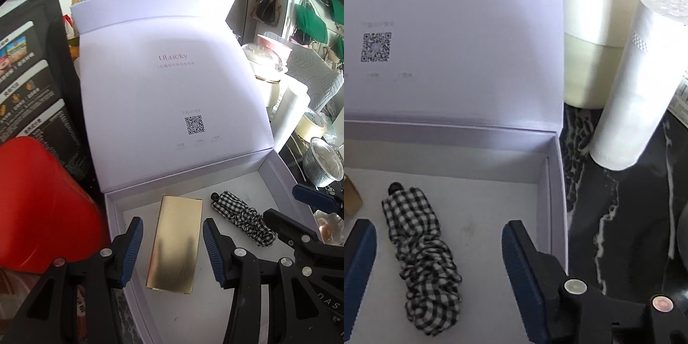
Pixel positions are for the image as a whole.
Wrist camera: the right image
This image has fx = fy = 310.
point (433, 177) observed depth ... 20.9 cm
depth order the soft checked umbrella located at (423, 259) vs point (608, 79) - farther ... point (608, 79)
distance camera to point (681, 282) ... 19.1 cm
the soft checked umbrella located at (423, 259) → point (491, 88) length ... 10.0 cm
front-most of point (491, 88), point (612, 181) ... point (491, 88)
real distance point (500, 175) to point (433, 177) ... 4.7 cm
